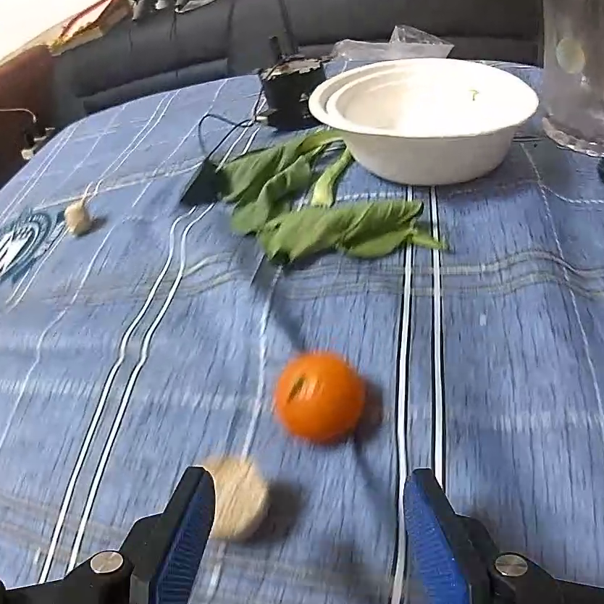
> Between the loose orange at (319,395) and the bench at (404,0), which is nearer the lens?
The loose orange.
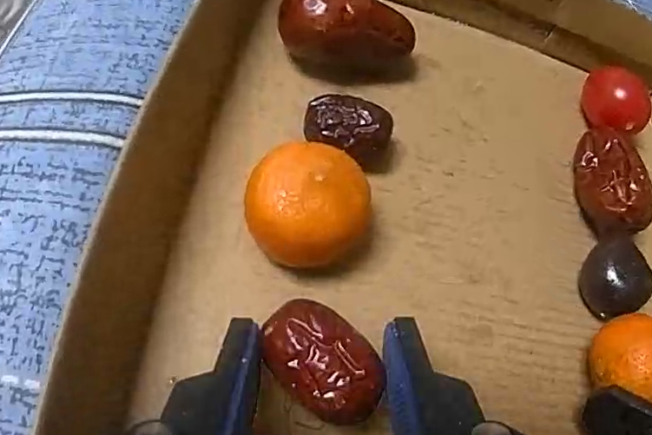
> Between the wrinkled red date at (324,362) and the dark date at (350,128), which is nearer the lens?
The wrinkled red date.
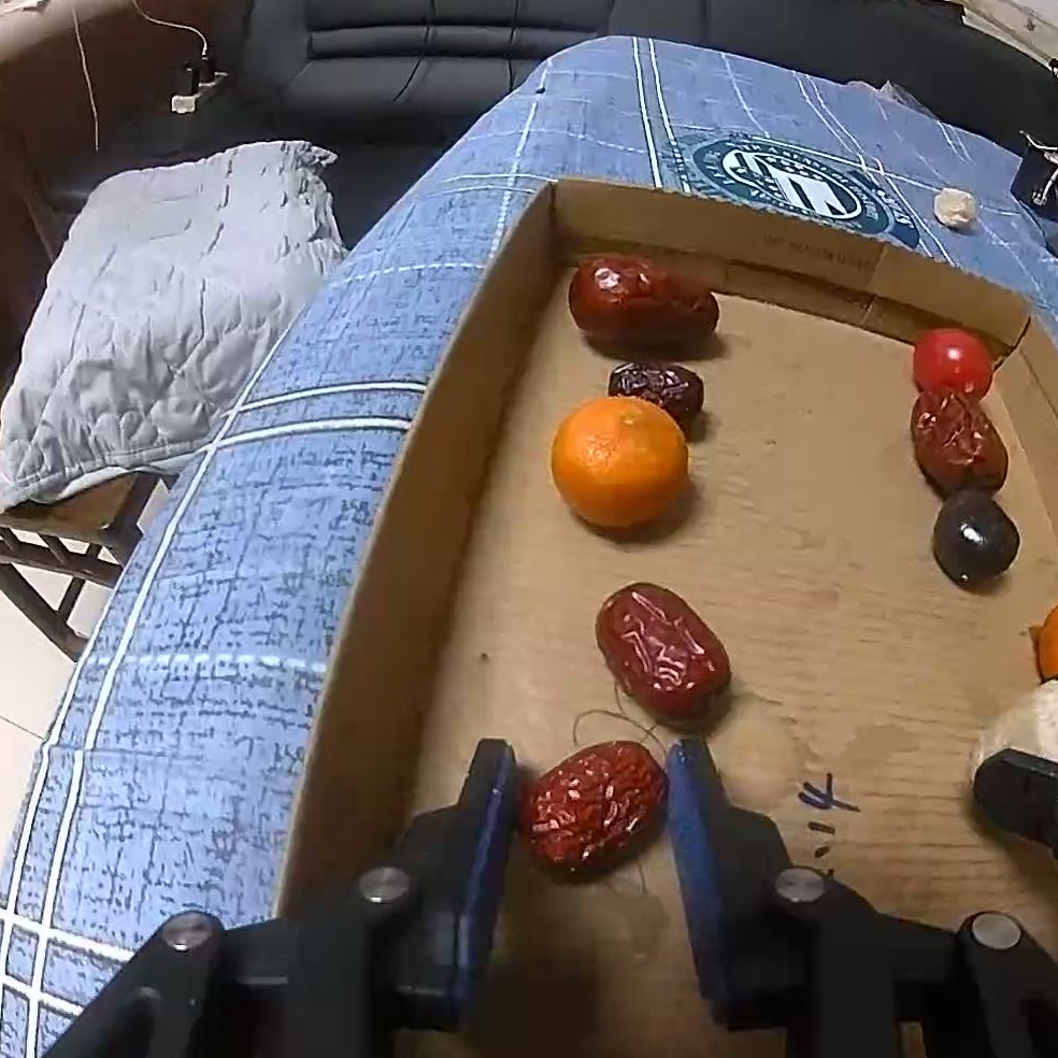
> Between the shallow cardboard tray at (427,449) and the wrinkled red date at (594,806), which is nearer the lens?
The wrinkled red date.
